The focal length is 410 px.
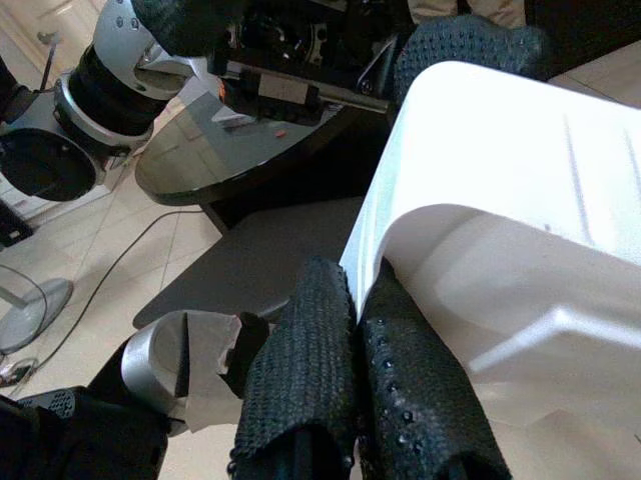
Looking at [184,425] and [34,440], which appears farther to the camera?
[184,425]

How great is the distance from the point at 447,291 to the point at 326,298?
2.8 cm

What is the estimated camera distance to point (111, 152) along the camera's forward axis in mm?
295

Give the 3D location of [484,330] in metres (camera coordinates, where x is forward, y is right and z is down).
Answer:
(0.085, 0.034, 0.020)

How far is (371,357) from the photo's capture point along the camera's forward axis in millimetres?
63

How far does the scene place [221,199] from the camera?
958mm

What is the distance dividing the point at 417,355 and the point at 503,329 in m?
0.032

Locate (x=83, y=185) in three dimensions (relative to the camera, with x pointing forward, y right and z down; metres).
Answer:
(0.309, -0.186, -0.040)

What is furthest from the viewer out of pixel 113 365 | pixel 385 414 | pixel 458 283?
pixel 113 365

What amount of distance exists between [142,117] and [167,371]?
0.617 feet

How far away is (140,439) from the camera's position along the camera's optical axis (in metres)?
0.275

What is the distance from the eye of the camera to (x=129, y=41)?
0.779ft

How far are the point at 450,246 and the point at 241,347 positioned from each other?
0.283 m

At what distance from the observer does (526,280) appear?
7.2 centimetres

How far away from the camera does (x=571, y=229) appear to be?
6.4 cm

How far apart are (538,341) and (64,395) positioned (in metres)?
0.290

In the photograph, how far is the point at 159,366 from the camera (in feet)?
0.974

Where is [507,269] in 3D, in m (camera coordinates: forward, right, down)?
(0.072, 0.033, 0.006)

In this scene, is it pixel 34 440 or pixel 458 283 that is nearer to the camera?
pixel 458 283

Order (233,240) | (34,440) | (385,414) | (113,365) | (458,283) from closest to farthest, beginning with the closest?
1. (385,414)
2. (458,283)
3. (34,440)
4. (113,365)
5. (233,240)

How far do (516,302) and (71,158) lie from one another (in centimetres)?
31.1

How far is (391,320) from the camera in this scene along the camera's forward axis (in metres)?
0.066
